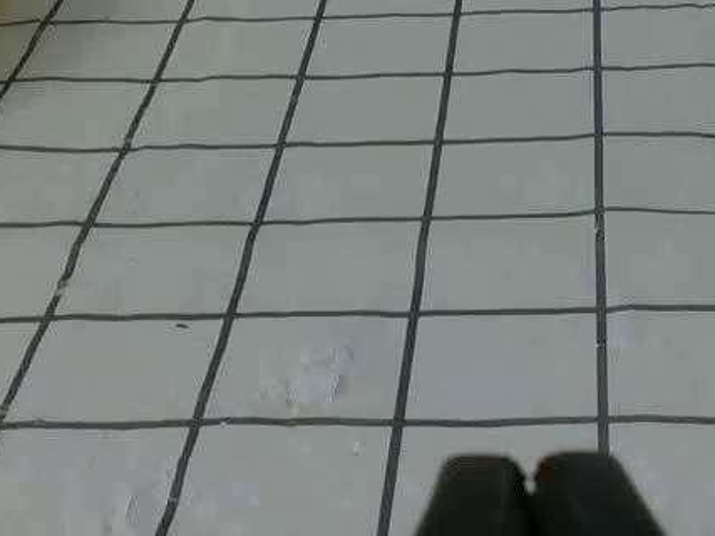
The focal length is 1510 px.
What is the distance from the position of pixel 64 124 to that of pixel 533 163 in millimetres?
135

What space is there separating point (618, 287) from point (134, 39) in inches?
7.41

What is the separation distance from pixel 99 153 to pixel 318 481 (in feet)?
0.469

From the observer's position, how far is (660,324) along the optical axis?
350 millimetres

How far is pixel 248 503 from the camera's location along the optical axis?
12.58 inches

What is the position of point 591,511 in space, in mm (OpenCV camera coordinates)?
(15, 15, 96)

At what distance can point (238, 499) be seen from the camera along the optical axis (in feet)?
1.052

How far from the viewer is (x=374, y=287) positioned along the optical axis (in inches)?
14.58

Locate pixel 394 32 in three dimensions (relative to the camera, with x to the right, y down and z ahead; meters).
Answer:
(0.011, -0.072, 0.462)

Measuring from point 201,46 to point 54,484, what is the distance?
0.586 ft

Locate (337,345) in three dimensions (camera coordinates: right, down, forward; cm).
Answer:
(-0.5, 1.8, 35.4)

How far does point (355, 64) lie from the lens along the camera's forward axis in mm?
450

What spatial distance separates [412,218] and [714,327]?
0.278ft

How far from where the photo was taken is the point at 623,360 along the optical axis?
34.1 centimetres

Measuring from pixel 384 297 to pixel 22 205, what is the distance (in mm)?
107

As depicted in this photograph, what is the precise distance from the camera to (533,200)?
391mm

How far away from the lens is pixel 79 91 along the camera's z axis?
1.479ft

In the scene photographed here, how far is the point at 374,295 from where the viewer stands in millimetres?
367
